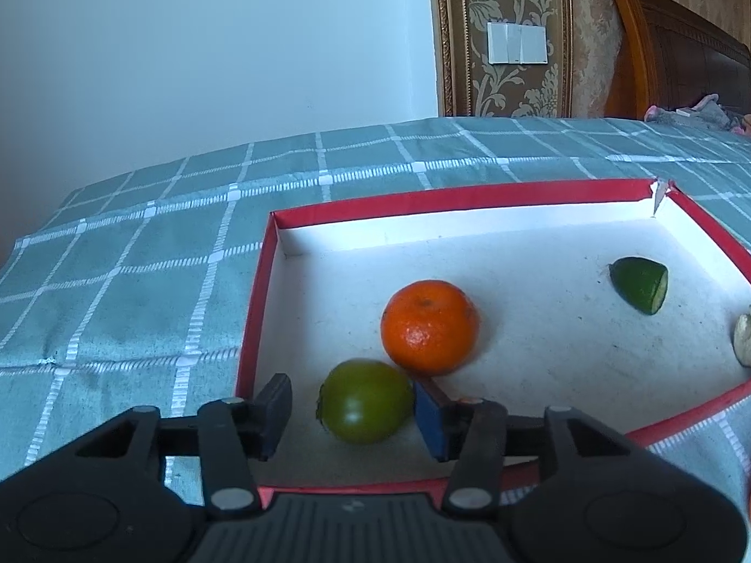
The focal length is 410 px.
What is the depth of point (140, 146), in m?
0.641
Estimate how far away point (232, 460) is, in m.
0.073
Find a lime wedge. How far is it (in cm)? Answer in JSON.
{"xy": [639, 283], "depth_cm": 19.0}
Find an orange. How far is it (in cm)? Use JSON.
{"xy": [429, 327], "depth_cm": 16.8}
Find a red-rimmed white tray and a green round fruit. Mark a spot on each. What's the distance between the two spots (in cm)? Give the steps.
Red-rimmed white tray: pixel (473, 195), depth ≈ 26.6 cm
Green round fruit: pixel (364, 409), depth ≈ 14.3 cm
Gap across the image ≈ 13.2 cm
Depth gap = 26.6 - 14.3 = 12.3 cm
Distance = √(gap across the image² + depth gap²) = √(13.2² + 12.3²) = 18.0 cm
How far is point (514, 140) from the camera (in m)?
0.447
